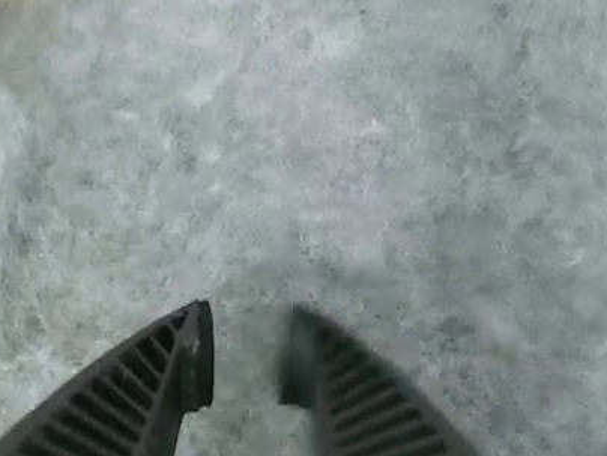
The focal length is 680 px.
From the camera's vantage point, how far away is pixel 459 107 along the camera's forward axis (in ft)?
0.593

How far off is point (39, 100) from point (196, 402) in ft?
0.293

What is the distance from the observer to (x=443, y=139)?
17.8 cm

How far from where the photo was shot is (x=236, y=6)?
0.177 meters

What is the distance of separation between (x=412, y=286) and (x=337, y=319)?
2.0cm

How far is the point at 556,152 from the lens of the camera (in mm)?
183

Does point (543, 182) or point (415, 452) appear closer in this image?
point (415, 452)

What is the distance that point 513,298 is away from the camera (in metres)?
0.173

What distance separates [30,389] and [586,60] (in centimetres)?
16.4

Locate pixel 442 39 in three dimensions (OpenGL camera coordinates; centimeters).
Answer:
(3.7, 5.0, -18.4)

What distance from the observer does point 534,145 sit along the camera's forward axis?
182 mm

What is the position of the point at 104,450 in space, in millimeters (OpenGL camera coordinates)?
(-27, -30, -92)

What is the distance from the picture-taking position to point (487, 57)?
18.5cm

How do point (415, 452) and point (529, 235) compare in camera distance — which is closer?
point (415, 452)

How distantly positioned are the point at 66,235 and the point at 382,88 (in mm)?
88

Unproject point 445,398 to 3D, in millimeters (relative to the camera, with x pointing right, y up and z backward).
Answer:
(33, -40, -165)

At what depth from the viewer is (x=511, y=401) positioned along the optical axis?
6.61 inches

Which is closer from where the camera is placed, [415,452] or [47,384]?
[415,452]

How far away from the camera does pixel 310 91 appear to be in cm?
17.5

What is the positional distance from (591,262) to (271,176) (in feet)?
0.272

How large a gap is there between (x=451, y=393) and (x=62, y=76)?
122 millimetres
